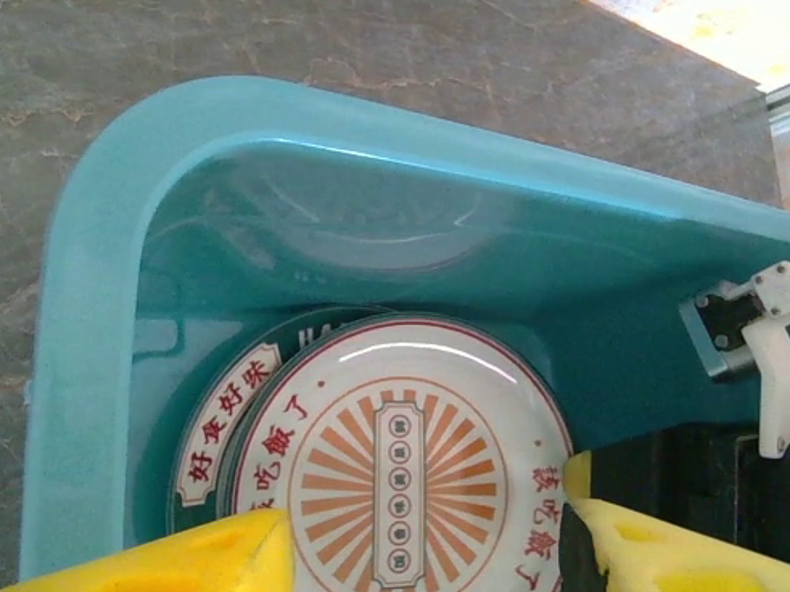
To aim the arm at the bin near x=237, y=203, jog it 5 cm left and 2 cm up.
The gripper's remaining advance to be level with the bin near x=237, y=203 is 9 cm.
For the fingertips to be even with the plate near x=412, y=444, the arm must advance 18 cm.
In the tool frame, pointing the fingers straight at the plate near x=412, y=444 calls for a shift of 1 cm left and 12 cm down.
